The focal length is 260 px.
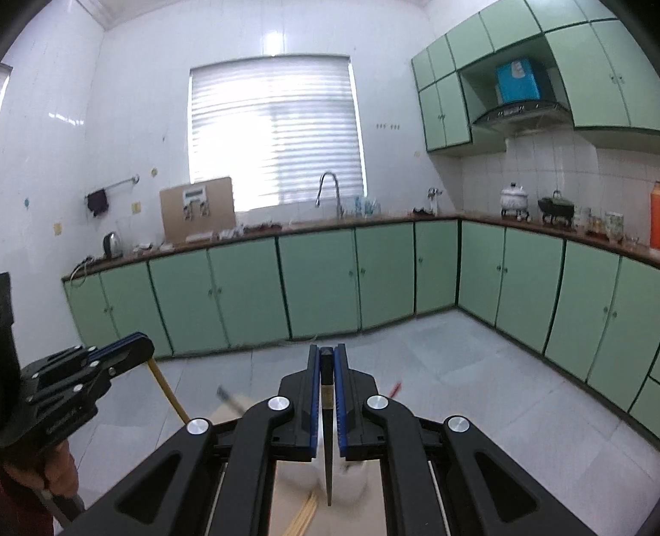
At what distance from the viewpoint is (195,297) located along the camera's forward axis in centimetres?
153.6

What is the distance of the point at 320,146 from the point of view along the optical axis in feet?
6.747

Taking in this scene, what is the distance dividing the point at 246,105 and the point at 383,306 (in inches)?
77.59

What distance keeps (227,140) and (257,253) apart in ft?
3.549

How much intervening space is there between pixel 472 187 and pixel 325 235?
68.40 inches

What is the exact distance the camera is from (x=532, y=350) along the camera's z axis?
1280 millimetres

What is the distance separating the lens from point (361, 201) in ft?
7.283

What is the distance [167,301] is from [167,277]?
167 millimetres

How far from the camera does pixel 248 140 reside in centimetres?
190.7

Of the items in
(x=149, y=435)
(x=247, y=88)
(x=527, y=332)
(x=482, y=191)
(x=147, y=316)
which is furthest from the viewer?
(x=482, y=191)

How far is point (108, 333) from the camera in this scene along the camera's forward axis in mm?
1402

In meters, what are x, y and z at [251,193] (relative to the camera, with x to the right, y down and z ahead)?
(-0.631, -0.610, 2.012)

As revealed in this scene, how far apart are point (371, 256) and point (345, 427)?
1.690 metres

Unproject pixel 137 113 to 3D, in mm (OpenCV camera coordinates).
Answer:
(-1677, -1408, 1550)

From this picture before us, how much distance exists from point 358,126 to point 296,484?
2.402 m

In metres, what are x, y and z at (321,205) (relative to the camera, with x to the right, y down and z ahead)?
(-0.071, -0.521, 2.166)

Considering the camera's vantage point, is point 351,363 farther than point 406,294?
No

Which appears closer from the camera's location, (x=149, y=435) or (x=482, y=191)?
(x=149, y=435)

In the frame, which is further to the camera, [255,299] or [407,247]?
[407,247]

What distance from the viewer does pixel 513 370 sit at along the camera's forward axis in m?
1.173

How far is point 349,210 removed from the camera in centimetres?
222.4

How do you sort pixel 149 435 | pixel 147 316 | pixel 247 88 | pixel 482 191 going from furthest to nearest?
pixel 482 191
pixel 247 88
pixel 147 316
pixel 149 435

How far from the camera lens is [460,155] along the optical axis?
2.280 meters
